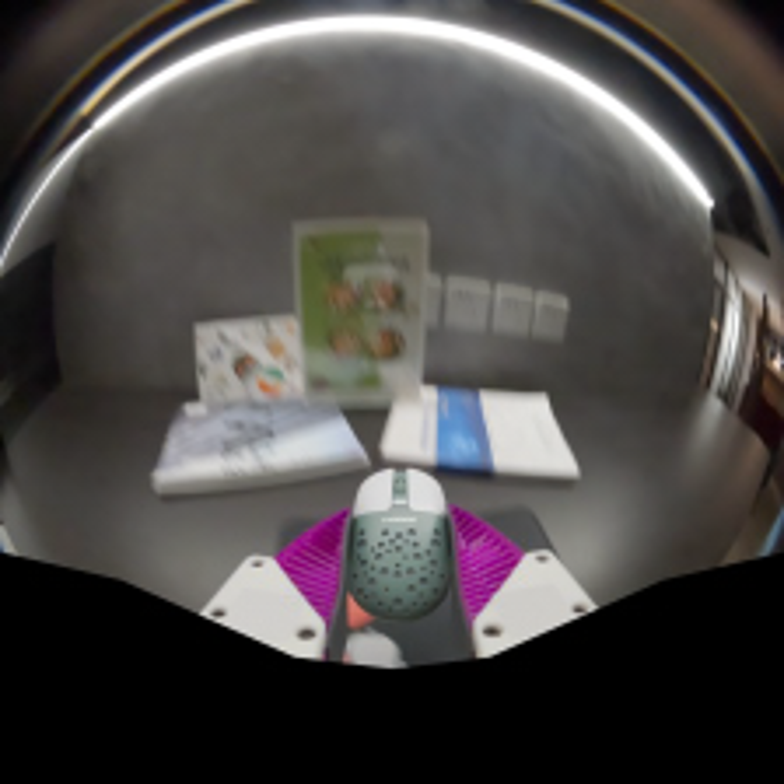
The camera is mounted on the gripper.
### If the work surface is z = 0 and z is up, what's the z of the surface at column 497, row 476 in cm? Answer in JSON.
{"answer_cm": 0.0}

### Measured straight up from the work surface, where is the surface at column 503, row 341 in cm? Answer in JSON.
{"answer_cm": 12.5}

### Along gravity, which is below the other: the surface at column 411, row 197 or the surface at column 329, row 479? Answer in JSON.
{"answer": "surface at column 329, row 479"}

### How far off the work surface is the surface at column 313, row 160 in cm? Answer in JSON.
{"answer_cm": 46.1}

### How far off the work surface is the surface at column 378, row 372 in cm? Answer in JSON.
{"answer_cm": 7.5}

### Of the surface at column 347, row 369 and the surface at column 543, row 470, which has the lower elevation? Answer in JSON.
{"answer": "surface at column 543, row 470"}

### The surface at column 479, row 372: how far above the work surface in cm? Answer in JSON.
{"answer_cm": 5.3}

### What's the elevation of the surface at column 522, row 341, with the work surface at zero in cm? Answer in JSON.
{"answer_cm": 12.9}

